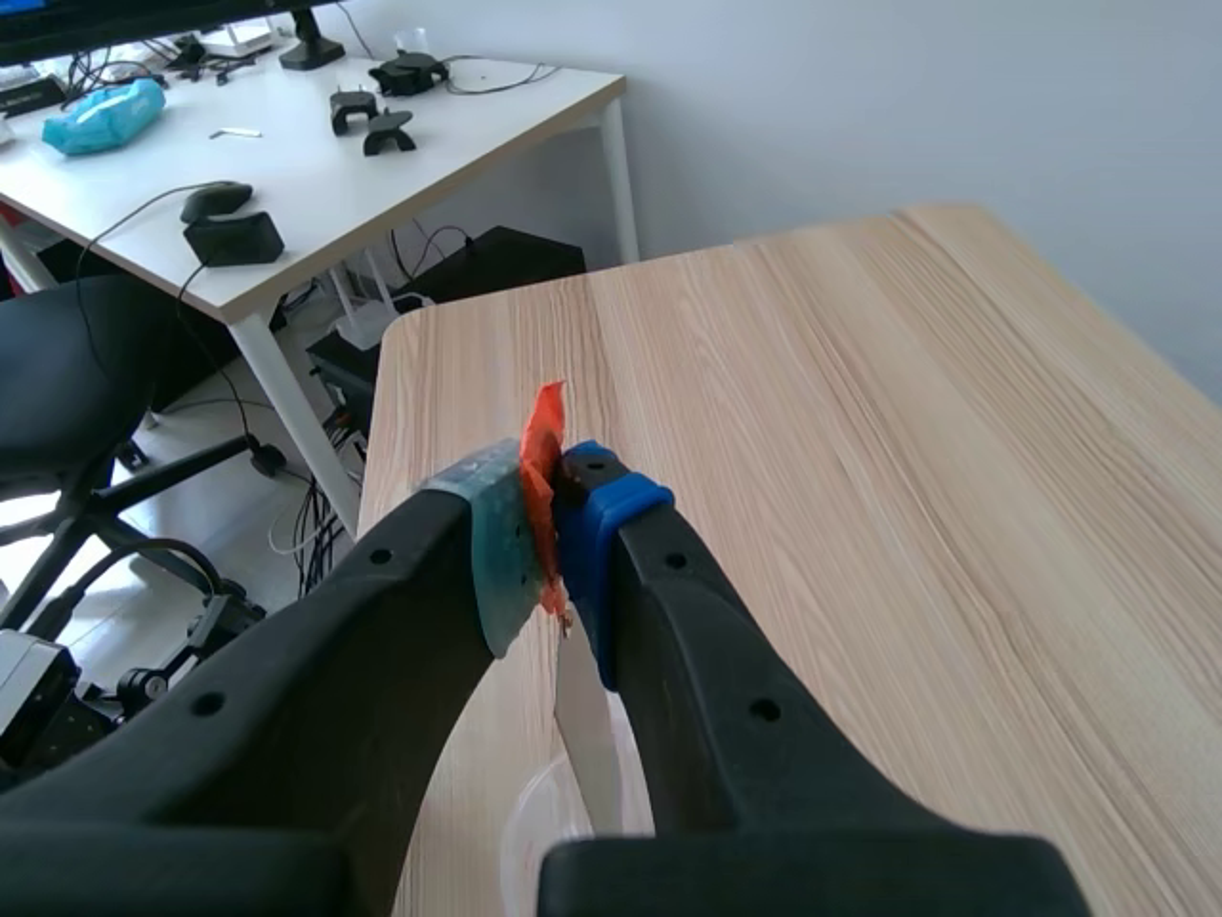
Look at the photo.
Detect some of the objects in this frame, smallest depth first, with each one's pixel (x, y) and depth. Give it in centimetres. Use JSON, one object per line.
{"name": "black plastic part", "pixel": [226, 618], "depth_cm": 34.9}
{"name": "black plastic part", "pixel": [251, 239], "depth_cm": 82.8}
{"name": "black computer mouse", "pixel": [222, 197], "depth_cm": 93.8}
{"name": "black plastic part", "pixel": [384, 130], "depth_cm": 101.2}
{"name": "black plastic part", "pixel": [344, 104], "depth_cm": 109.6}
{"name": "black plastic part", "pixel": [411, 73], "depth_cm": 116.1}
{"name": "white desk", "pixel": [270, 130], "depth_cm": 117.0}
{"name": "black office chair", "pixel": [79, 377], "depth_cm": 118.7}
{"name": "light blue plastic bag", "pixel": [107, 119], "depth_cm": 121.5}
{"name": "black plastic part", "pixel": [314, 50], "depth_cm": 137.8}
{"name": "black plastic part", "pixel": [266, 459], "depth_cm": 165.0}
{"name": "black plastic part", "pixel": [130, 457], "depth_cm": 177.5}

